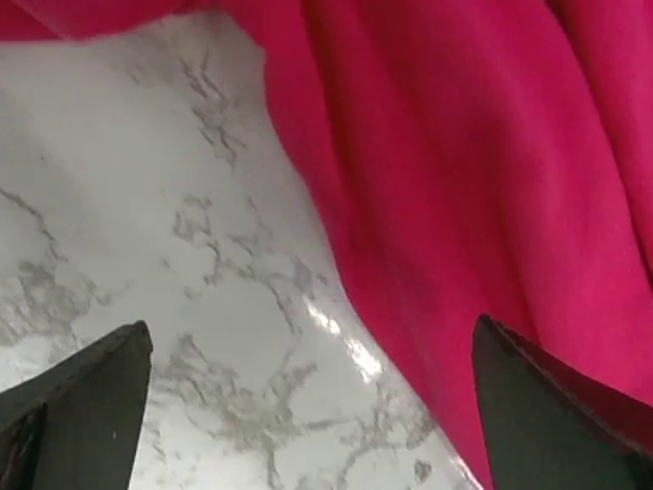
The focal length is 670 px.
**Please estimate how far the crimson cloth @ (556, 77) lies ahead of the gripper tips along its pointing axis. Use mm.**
About 34 mm.

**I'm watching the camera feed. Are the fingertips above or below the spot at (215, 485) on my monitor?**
Above.

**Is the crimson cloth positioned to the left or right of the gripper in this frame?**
Right.

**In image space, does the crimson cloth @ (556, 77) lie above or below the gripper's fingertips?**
Above.

